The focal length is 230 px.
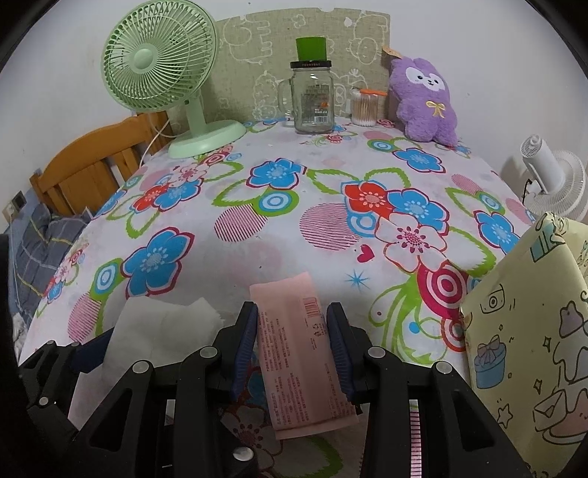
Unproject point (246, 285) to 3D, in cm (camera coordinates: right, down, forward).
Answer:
(-3.6, 3.5, 16.6)

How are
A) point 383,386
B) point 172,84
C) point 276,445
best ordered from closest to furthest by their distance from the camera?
point 383,386, point 276,445, point 172,84

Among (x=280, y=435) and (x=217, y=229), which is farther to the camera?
(x=217, y=229)

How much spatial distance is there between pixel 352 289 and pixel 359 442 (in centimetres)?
10.3

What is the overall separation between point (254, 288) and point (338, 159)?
9.29 inches

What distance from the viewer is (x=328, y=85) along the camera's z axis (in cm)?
32.9

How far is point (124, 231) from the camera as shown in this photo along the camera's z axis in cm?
23.6

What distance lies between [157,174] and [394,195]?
14.76 inches

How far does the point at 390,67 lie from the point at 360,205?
0.42m

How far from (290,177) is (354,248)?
0.14 m

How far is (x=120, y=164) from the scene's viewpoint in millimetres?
542

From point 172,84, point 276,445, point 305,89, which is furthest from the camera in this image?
point 305,89

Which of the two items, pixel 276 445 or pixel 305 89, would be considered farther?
pixel 305 89

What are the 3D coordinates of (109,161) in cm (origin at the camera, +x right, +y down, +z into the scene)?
(-61.0, -26.8, 54.6)

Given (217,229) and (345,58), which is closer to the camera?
(217,229)

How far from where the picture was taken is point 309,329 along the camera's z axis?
0.11 metres

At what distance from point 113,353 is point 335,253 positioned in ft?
0.60

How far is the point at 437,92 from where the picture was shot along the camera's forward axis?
312mm

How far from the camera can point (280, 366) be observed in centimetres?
9.8

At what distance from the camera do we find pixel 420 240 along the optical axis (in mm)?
182

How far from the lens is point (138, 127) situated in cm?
45.6

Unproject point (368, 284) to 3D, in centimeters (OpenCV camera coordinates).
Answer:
(5.4, 3.2, 15.7)

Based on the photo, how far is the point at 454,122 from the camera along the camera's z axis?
12.98 inches
